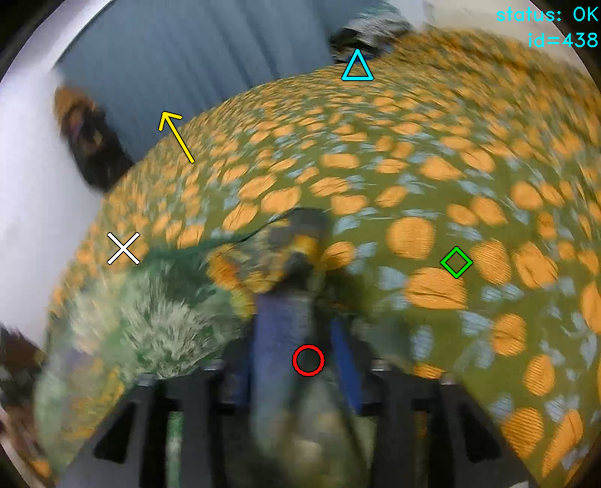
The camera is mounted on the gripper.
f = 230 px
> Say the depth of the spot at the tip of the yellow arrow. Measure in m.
That's 1.671 metres.
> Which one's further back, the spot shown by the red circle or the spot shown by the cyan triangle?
That would be the spot shown by the cyan triangle.
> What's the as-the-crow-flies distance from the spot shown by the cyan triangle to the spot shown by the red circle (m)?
Estimated: 1.440 metres.
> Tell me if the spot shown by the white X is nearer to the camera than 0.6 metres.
Yes
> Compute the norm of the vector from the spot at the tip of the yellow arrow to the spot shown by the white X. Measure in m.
roughly 2.143 metres
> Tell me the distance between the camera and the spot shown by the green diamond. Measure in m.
Its depth is about 0.133 metres.
